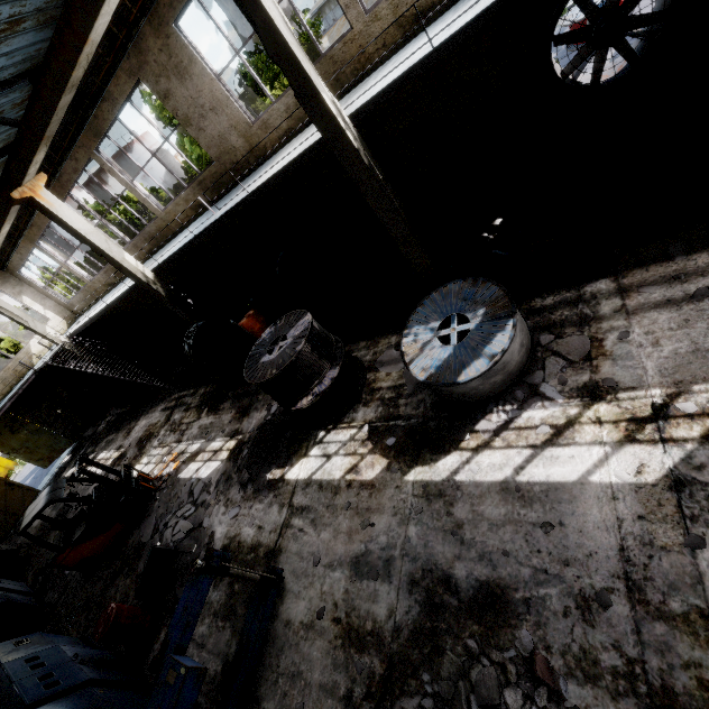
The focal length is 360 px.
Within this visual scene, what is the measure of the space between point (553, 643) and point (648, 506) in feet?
6.03

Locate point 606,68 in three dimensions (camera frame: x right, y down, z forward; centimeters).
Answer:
(570, -645, 808)

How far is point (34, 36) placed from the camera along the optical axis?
9000mm

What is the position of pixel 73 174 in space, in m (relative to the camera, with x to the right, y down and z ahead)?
(-10.36, -6.63, 13.25)

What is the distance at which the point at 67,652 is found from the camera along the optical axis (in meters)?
7.39

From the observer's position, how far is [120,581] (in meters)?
9.57

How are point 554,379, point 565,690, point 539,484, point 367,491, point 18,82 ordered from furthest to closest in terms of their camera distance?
point 18,82 → point 367,491 → point 554,379 → point 539,484 → point 565,690

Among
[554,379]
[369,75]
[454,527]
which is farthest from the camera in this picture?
[369,75]

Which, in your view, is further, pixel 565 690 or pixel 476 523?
pixel 476 523

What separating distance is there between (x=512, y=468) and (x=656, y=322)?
2.98 meters

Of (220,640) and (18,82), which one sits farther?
(18,82)

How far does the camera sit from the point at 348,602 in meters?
5.49

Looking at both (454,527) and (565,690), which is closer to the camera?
(565,690)

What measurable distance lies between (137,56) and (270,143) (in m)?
3.87

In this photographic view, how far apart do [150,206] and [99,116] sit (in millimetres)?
3059

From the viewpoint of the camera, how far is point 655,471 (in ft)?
13.8

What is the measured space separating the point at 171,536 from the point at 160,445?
5.24m

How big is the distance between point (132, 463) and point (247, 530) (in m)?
8.71

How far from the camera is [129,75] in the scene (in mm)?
9986

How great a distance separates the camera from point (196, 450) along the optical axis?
37.4ft

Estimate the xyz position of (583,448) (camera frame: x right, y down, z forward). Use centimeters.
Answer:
(308, 126, 481)

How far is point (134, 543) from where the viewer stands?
406 inches

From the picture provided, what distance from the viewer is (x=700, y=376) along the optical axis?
4490mm
